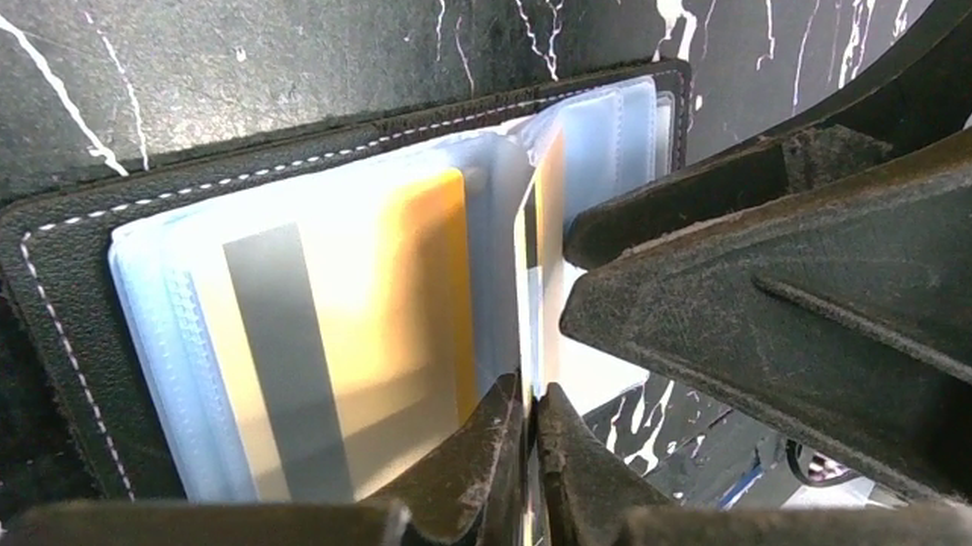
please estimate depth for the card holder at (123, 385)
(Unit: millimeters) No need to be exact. 98 millimetres.
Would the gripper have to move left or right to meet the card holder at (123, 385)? Left.
